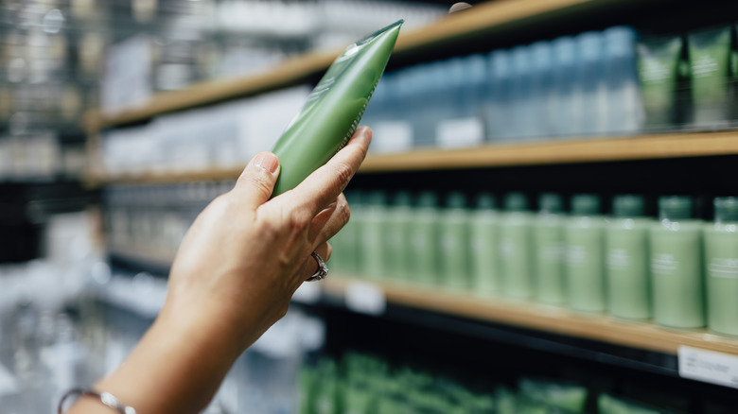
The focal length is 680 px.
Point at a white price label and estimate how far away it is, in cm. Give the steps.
Position in the image: (460, 132)
Edges: (437, 134), (483, 130)
Apparent span = sqrt((483 - 437)**2 + (134 - 130)**2) = 46 px
Real span ~ 5.1 cm
Distance from the camera = focal length * real span / apparent span = 680 * 5.1 / 46 = 75.4 cm
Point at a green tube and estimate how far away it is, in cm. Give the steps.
Position in the image: (334, 109)
Edges: (273, 196), (400, 20)
Apparent span = sqrt((400 - 273)**2 + (196 - 20)**2) = 217 px
Real span ~ 13.5 cm
Distance from the camera = focal length * real span / apparent span = 680 * 13.5 / 217 = 42.3 cm
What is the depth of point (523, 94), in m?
0.704
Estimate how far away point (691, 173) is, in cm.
72.2
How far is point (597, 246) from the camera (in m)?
0.640
